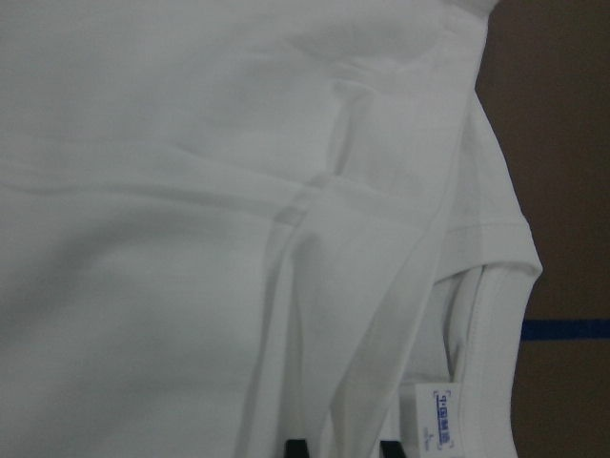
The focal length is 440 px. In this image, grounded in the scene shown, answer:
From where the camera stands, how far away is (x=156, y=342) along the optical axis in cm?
16.8

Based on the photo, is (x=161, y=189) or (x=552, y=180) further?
(x=552, y=180)

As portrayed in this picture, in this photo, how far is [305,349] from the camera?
174 mm

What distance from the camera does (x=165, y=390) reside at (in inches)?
6.47

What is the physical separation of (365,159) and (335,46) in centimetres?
6.7

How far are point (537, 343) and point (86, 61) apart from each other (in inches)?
9.78

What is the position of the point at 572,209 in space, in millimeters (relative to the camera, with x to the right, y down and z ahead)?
(146, -10, 242)

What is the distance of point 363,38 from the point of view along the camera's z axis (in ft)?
0.780

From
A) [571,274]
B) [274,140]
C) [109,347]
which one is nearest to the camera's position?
[109,347]

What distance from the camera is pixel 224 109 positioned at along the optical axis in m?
0.205

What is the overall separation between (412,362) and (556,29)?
9.10 inches

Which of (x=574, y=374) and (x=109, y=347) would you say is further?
(x=574, y=374)

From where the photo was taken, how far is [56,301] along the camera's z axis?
6.41 inches

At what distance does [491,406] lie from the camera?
19.6 cm

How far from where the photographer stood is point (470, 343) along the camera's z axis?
0.661 ft

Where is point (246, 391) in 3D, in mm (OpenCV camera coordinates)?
(-23, 64, 171)

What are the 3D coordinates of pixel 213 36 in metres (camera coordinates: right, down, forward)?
(-0.045, -0.093, 0.215)

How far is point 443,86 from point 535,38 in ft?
0.264

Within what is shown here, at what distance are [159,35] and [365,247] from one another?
13.8 cm

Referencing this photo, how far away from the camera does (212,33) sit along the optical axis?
0.215 metres

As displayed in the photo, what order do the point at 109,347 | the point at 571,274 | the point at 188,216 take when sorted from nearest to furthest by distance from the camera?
the point at 109,347 < the point at 188,216 < the point at 571,274

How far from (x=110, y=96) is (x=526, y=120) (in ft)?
0.719
